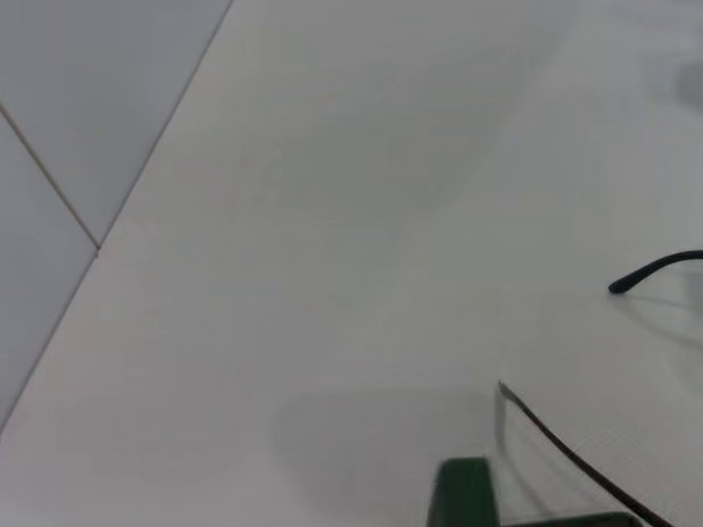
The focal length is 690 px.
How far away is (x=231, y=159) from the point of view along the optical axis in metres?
0.492

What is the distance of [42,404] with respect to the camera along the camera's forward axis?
0.377 metres

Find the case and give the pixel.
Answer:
(462, 500)

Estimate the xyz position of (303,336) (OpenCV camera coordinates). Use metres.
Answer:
(-0.026, 0.040, 0.372)

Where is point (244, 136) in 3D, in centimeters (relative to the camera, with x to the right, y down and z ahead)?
(-7.8, -9.3, 50.7)

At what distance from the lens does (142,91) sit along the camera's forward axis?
50.0 centimetres

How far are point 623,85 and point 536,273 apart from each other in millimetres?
168

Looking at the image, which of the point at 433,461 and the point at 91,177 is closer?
the point at 433,461

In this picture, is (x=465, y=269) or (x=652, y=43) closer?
(x=465, y=269)

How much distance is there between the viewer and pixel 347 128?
48.8 centimetres

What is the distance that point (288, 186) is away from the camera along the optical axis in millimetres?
458

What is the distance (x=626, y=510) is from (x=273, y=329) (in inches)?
7.58

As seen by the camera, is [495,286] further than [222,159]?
No

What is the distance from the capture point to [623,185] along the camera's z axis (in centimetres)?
39.6

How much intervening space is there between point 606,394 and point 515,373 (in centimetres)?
4.1

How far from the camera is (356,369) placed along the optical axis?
35.0 centimetres

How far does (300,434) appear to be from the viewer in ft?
1.092

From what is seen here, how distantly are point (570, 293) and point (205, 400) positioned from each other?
19.5 cm
